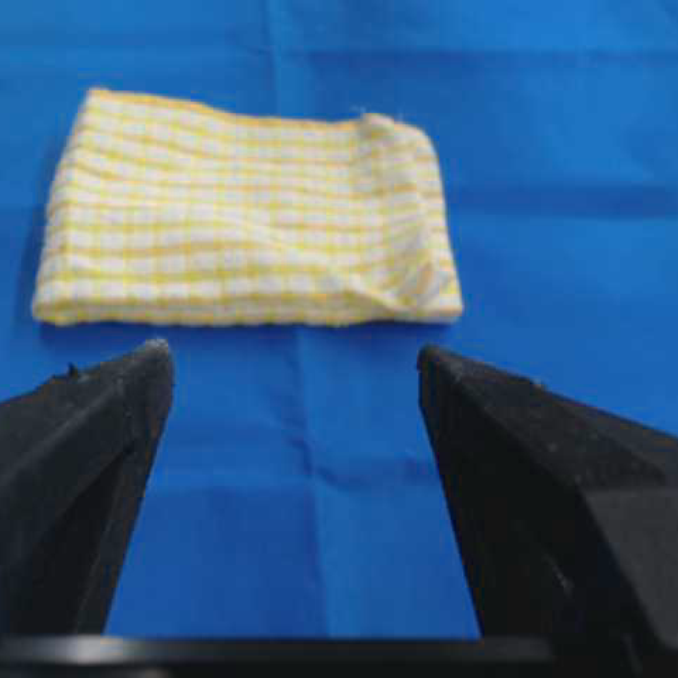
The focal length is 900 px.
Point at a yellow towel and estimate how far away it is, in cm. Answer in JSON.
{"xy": [195, 215], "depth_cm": 42.0}
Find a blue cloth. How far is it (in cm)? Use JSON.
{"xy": [591, 123], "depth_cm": 50.5}
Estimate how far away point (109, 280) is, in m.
0.394
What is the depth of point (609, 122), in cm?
50.7
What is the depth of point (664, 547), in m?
0.088
